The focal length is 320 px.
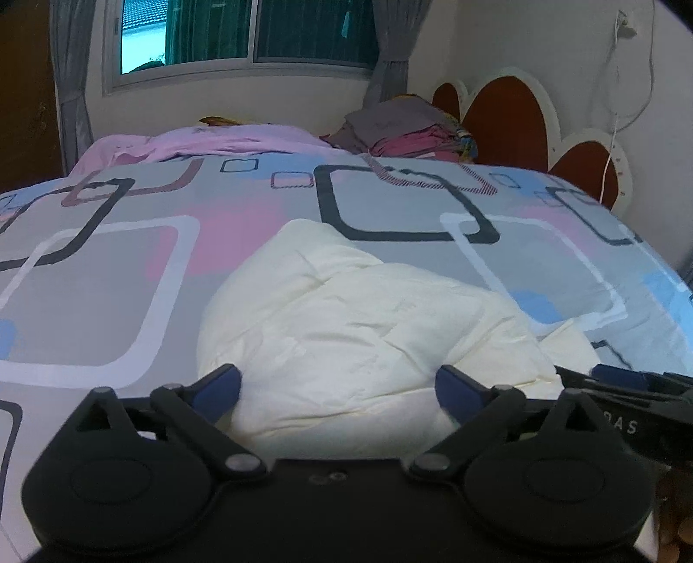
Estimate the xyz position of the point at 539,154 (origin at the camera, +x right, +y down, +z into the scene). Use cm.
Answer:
(84.6, -59.3, 108.5)

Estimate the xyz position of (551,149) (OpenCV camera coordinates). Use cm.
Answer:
(87.1, -59.7, 102.1)

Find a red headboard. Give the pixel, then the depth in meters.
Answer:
[515, 117], 1.147 meters

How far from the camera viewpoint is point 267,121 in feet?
5.277

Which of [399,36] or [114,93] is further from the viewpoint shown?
[399,36]

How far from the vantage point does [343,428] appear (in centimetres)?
12.3

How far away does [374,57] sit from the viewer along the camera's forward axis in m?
1.568

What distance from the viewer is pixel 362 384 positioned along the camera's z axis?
0.431ft

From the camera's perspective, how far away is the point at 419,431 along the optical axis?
0.415ft

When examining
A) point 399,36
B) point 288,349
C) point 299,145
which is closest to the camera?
point 288,349

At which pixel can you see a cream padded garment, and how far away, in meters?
[360,330], 0.146 meters

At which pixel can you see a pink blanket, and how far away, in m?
[204,146], 0.660 m

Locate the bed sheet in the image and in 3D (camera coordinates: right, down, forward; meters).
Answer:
(129, 278), at (-0.200, -0.015, 0.260)

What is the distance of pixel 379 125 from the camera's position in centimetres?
140.5

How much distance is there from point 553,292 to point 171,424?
41.9 cm

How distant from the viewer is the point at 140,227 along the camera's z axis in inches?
12.61

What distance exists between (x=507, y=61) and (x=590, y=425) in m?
1.807

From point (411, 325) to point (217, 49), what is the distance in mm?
1924

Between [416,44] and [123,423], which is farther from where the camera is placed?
[416,44]

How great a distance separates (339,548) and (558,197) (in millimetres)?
860

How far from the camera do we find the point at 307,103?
5.300ft
